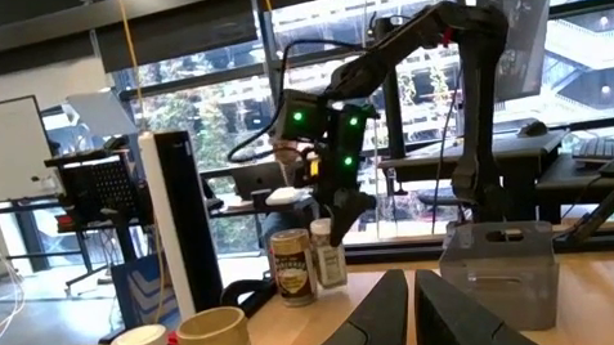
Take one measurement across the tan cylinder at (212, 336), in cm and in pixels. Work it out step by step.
Physical span ≈ 5.6 cm
Endpoints: (178, 336), (247, 336)
Apparent span = 247 - 178 = 69 px
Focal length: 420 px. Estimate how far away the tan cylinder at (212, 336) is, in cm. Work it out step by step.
Depth = focal length × physical span / apparent span = 420 × 5.6 / 69 = 34.1 cm
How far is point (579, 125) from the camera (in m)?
3.21
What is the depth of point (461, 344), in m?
0.07
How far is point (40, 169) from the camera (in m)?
3.45
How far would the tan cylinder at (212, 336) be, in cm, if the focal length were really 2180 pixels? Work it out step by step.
Depth = focal length × physical span / apparent span = 2180 × 5.6 / 69 = 176.9 cm
